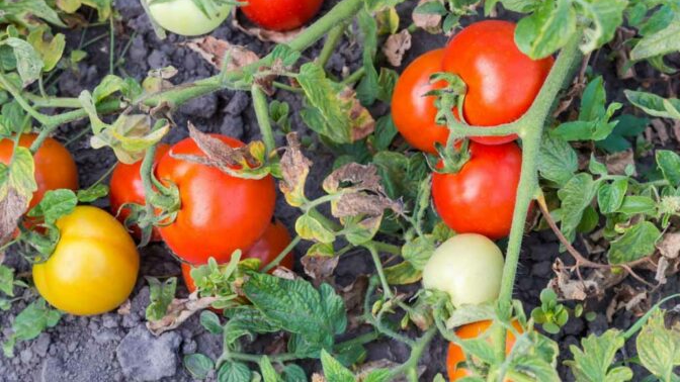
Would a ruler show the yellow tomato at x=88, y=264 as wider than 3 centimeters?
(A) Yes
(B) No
A
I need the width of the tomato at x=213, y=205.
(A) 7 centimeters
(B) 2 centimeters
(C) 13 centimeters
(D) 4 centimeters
A
